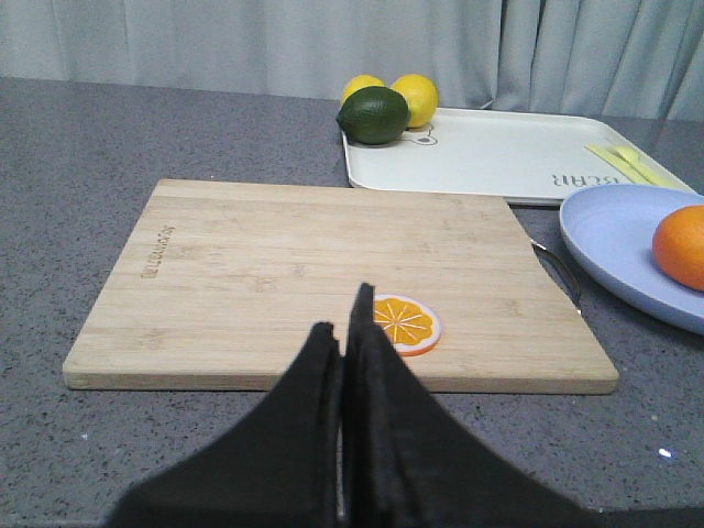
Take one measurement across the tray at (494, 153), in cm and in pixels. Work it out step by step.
Actual size ~ 37.8 cm
Opposite edges: (344, 147), (663, 168)
Size in pixels = sqrt((663 - 344)**2 + (168 - 147)**2) = 320 px
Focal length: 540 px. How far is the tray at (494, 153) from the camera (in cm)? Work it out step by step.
Depth = focal length * actual size / size in pixels = 540 * 37.8 / 320 = 63.8 cm
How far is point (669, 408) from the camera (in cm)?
33.6
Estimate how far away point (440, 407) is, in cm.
8.5
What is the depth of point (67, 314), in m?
0.361
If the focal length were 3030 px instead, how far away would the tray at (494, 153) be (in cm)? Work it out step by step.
Depth = focal length * actual size / size in pixels = 3030 * 37.8 / 320 = 357.9 cm
